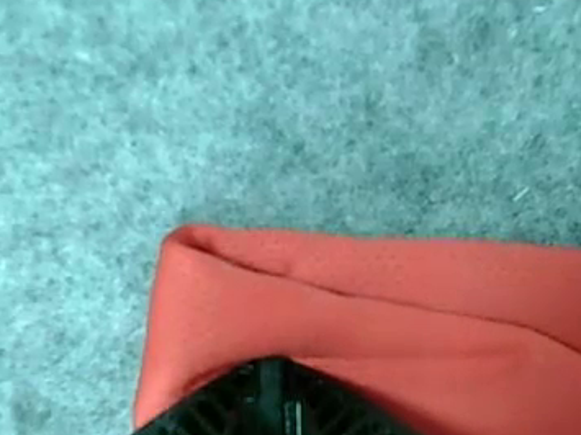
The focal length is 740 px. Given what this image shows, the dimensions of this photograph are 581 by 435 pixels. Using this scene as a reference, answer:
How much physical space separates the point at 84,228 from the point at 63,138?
0.55 inches

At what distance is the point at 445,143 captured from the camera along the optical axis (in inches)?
4.63

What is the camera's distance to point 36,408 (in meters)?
0.123

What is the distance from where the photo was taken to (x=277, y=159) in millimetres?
116

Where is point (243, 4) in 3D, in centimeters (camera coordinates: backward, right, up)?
(-11.0, -0.7, 3.1)

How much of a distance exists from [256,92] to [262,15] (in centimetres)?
1.1

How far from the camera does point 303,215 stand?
11.8 centimetres

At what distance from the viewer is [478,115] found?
0.117 metres

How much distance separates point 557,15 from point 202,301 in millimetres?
70

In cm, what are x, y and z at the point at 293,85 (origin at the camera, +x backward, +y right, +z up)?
(-11.3, 0.1, 2.0)

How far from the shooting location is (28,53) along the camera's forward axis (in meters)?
0.109

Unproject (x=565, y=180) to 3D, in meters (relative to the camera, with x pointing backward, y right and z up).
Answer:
(-0.121, 0.045, 0.006)

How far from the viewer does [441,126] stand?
11.7 centimetres

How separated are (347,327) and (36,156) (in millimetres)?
54

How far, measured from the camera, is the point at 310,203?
118 mm

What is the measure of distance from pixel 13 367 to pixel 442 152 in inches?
3.04

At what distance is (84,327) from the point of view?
0.120 m

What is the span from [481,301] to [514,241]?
0.012 m
